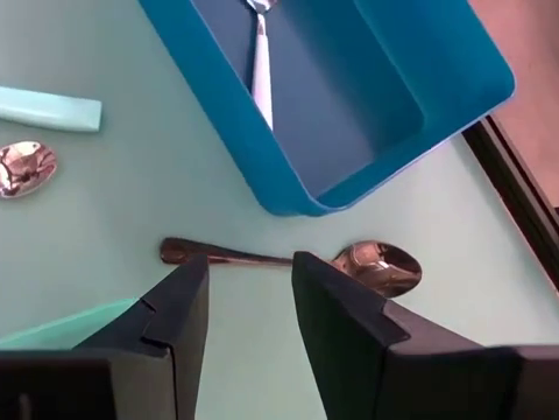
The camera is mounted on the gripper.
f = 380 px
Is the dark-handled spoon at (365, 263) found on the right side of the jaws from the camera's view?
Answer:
Yep
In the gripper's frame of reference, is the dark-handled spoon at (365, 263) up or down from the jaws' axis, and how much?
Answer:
0.062 meters down
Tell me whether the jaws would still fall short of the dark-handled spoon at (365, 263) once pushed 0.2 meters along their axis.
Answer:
Nope
